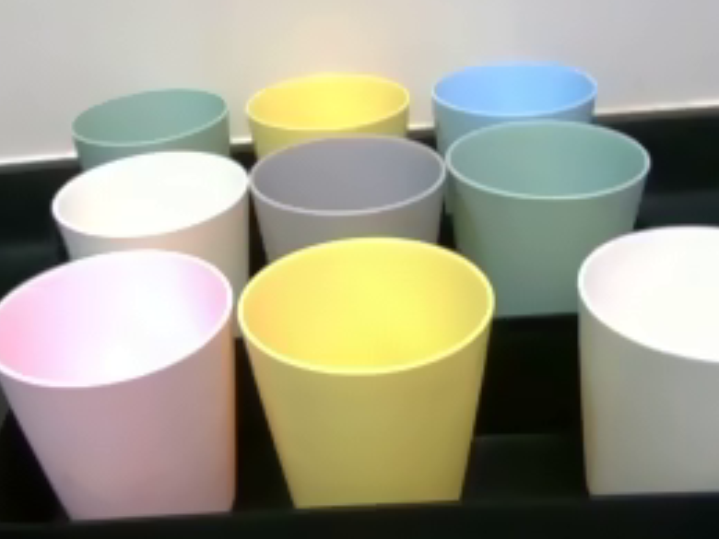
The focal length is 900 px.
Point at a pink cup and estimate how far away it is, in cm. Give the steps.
Position in the image: (106, 338)
Edges: (107, 255), (107, 518)
Size in pixels = 518 − 255 = 263 px
Physical size ≈ 8.5 cm
Depth = focal length × physical size / size in pixels = 900 × 8.5 / 263 = 29.1 cm
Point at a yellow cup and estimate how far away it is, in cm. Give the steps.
Position in the image: (366, 310)
Edges: (362, 238), (376, 500)
Size in pixels = √((376 − 362)² + (500 − 238)²) = 262 px
Physical size ≈ 8.6 cm
Depth = focal length × physical size / size in pixels = 900 × 8.6 / 262 = 29.5 cm
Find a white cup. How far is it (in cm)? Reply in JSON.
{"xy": [714, 324], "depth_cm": 27.8}
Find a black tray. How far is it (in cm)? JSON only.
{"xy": [526, 534], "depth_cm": 27.0}
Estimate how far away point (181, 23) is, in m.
0.46
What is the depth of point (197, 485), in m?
0.28
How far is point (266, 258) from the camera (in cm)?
35.4
